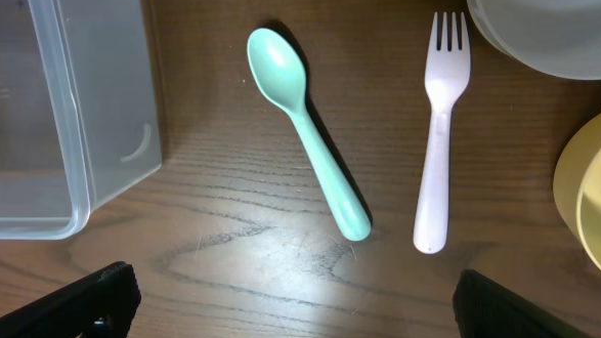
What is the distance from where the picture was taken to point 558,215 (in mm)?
225

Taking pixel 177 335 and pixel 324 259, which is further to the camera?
pixel 177 335

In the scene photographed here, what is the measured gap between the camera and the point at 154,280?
0.933ft

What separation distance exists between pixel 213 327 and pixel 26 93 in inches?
9.69

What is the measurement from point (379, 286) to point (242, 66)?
0.192 m

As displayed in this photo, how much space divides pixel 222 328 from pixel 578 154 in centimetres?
28.6

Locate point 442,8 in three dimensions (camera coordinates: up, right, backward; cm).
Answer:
(9.7, 8.6, -20.3)

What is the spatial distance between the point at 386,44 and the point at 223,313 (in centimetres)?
24.7

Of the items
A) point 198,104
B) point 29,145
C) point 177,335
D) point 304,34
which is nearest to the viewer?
point 304,34

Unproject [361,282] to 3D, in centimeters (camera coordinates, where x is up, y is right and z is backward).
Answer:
(-8.7, 4.7, -25.7)

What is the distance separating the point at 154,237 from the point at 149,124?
97mm

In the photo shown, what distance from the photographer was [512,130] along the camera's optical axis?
21.5cm

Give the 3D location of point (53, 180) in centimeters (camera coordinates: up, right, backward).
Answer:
(-1.0, -20.9, -27.2)

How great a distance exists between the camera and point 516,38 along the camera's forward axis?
0.657ft

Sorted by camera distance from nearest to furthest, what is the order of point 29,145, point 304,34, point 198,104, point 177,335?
point 304,34 → point 198,104 → point 29,145 → point 177,335

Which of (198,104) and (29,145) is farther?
(29,145)

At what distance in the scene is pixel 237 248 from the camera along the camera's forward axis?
26.5cm

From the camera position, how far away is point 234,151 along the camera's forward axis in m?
0.244

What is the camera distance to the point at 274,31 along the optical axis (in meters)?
0.220

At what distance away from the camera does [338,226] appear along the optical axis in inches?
9.76

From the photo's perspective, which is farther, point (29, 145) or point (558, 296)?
point (29, 145)

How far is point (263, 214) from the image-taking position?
25.4 cm

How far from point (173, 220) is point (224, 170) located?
2.52 inches
